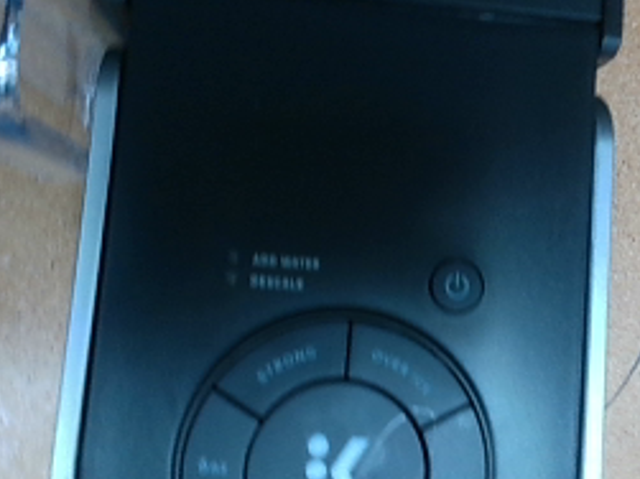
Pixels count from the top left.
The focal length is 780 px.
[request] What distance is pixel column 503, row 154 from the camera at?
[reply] approx. 0.177m
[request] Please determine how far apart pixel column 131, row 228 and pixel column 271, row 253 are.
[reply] approx. 0.031m
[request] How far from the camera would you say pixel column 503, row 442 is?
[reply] approx. 0.174m
